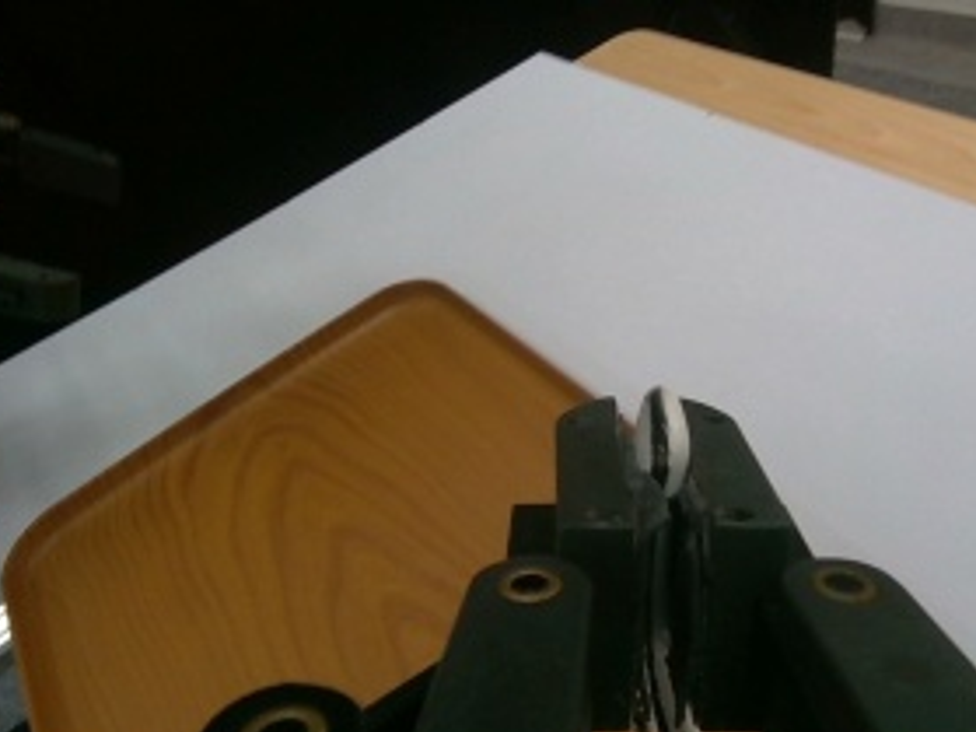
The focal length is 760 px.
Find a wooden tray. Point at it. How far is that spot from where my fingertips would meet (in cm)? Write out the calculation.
Where the fingertips would meet: at (635, 463), depth ≈ 11.2 cm
Wooden tray: at (260, 562), depth ≈ 34.4 cm
Forward = object depth - fingertip depth = 34.4 - 11.2 = 23.2 cm
Right of the fingertips ≈ -15.2 cm
Down from the fingertips ≈ 5.8 cm
Distance = sqrt(forward^2 + right^2 + down^2) = sqrt(23.2^2 + (-15.2)^2 + 5.8^2) = 28.3 cm
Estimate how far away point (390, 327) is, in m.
0.436
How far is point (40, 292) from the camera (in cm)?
29.5
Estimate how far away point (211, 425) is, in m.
0.414
